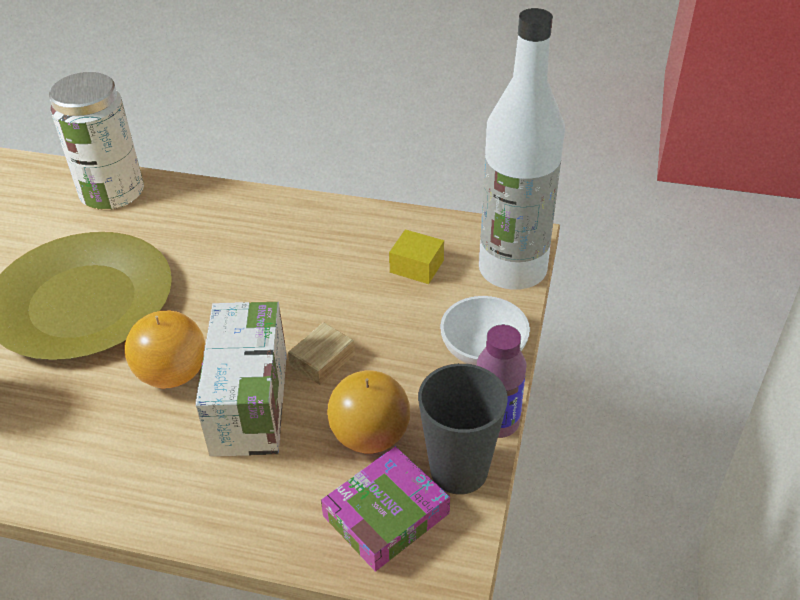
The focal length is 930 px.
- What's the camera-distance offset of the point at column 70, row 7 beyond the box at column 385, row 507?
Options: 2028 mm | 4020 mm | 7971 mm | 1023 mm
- 2028 mm
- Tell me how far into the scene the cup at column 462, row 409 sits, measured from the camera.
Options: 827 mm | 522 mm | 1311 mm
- 827 mm
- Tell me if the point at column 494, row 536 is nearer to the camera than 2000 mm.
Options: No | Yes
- Yes
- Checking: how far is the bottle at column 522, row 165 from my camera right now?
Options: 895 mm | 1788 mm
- 895 mm
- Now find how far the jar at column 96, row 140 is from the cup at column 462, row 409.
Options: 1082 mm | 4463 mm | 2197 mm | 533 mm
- 533 mm
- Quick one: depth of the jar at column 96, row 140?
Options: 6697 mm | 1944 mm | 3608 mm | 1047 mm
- 1047 mm
